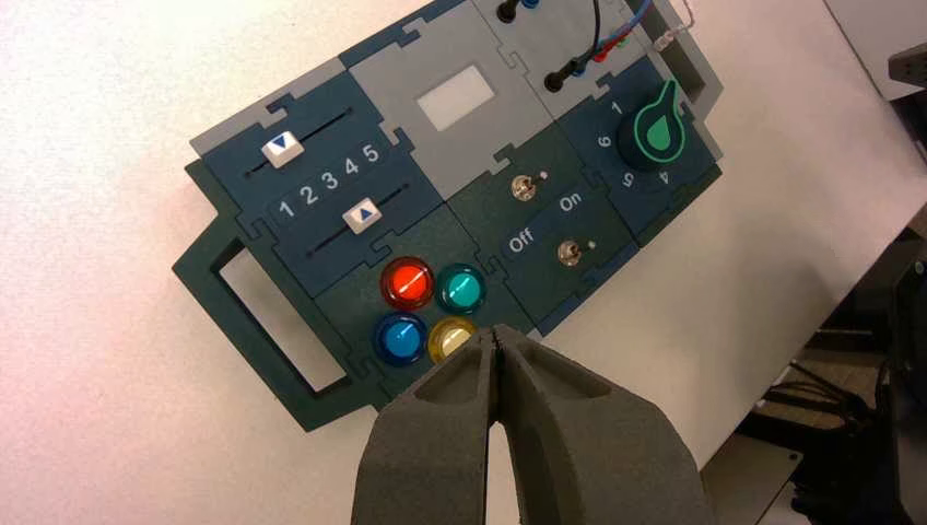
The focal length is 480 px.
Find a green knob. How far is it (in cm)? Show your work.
Pixel: (652, 131)
Edges: (640, 109), (680, 154)
Size in pixels = sqrt((680 - 640)**2 + (154 - 109)**2) = 60 px
Physical size ~ 4.3 cm
Depth = focal length * physical size / size in pixels = 480 * 4.3 / 60 = 34.4 cm
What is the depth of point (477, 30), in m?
0.32
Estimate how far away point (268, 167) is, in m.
0.27
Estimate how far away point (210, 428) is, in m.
0.32
